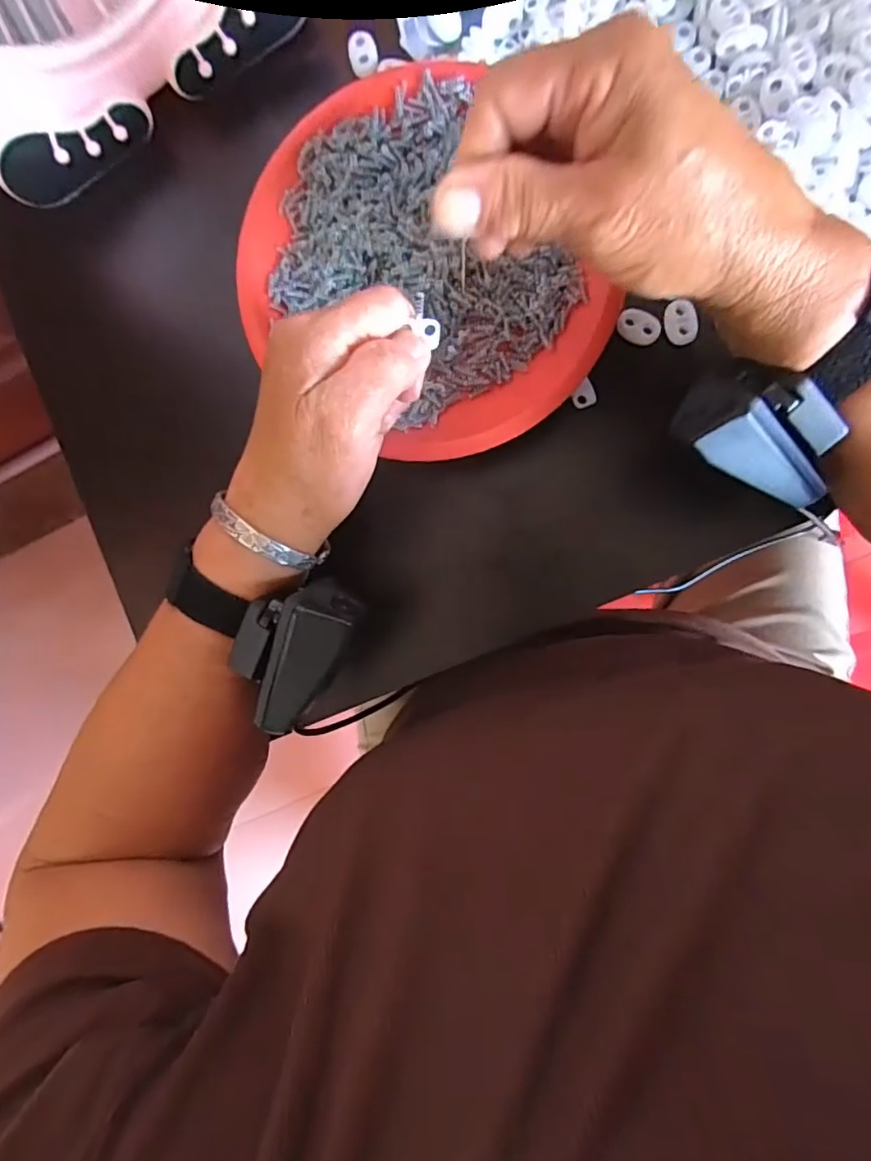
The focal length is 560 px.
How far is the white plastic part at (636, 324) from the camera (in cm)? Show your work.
Opposite edges: (616, 328), (661, 328)
Real size ≈ 2.3 cm
Apparent size = 661 − 616 = 45 px
Depth = focal length × real size ÷ apparent size = 560 × 2.3 ÷ 45 = 28.6 cm
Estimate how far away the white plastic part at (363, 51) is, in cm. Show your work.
Opposite edges: (356, 30), (367, 75)
Real size ≈ 2.5 cm
Apparent size = √((367 − 356)² + (75 − 30)²) = 46 px
Depth = focal length × real size ÷ apparent size = 560 × 2.5 ÷ 46 = 30.4 cm
